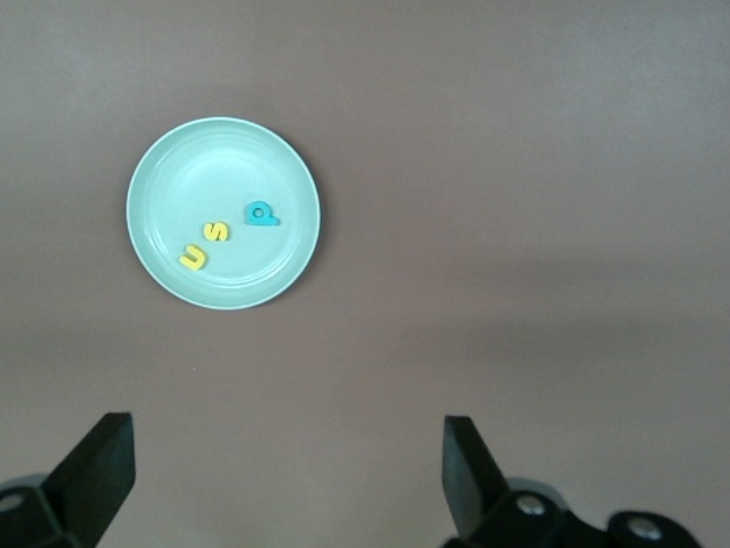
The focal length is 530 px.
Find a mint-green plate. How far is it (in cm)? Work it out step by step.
Location: (218, 165)
Opposite edges: (223, 117), (223, 309)
Span in pixels = 309 − 117 = 192 px
True span ≈ 20.0 cm
Depth = focal length × true span / span in pixels = 530 × 20.0 / 192 = 55.2 cm
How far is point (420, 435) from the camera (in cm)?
60.7
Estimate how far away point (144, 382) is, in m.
0.599
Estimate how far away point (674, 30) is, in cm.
52.7
